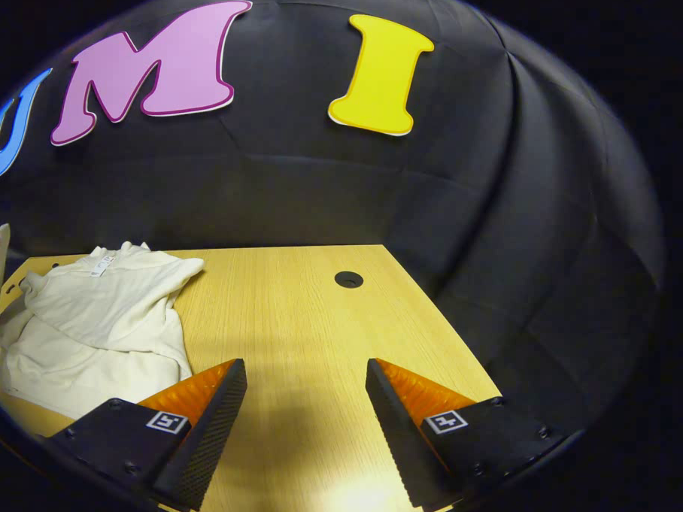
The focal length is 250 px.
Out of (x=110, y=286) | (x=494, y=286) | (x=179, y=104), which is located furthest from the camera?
(x=494, y=286)

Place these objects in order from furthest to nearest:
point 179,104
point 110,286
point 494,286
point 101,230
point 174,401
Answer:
point 494,286
point 101,230
point 110,286
point 179,104
point 174,401

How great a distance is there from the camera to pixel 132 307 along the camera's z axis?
0.793 ft

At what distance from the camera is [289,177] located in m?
0.402

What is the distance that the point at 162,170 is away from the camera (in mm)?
304

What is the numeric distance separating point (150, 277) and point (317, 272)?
12.62 inches

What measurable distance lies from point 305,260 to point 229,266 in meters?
0.156

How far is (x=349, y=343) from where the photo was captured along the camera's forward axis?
12.59 inches

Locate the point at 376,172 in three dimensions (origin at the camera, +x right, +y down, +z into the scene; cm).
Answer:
(7.3, -18.3, 44.1)

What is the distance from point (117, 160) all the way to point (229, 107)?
22.8cm

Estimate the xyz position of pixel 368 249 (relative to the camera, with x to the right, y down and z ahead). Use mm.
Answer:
(67, -16, 576)

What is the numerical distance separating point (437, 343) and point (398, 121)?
0.425 meters

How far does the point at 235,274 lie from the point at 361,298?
23.7 centimetres

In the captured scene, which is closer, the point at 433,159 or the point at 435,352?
the point at 435,352

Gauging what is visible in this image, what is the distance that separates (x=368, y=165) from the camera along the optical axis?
42.5cm

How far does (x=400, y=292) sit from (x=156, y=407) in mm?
428

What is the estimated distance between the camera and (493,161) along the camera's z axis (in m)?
0.456

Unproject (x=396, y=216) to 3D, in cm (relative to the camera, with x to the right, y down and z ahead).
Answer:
(13.1, -10.3, 54.7)

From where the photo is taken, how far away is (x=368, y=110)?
13.26 inches

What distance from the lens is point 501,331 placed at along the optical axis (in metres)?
0.530

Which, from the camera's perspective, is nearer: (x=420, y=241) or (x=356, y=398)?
(x=356, y=398)

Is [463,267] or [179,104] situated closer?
[179,104]

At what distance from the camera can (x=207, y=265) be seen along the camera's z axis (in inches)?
16.78
